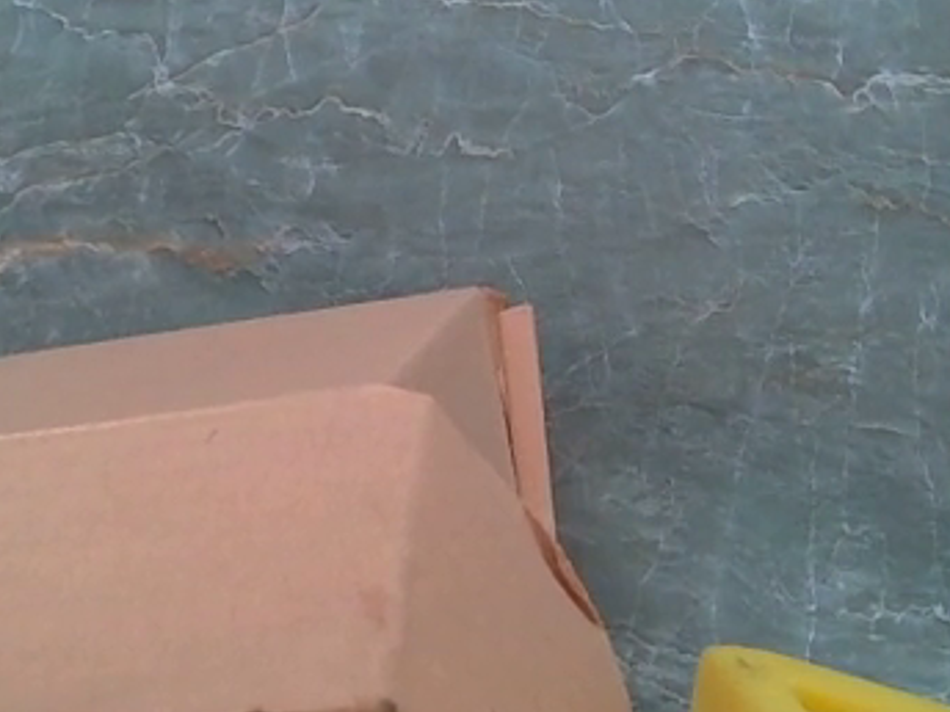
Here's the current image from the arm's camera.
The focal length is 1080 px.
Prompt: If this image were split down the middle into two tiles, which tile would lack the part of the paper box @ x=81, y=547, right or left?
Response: right

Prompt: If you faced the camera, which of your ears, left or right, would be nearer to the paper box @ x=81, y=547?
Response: right

